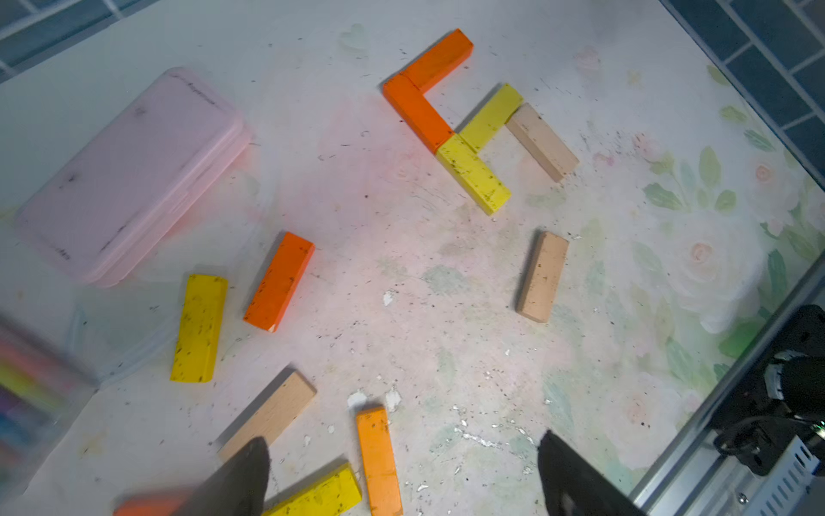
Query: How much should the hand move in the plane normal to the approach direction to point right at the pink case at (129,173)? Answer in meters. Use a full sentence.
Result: To line the gripper up with the pink case at (129,173) in its own frame, it should move 0.242 m to the left and 0.048 m up.
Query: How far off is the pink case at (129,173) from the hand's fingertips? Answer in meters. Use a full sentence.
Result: Distance from the claw tips to the pink case at (129,173) is estimated at 0.320 m.
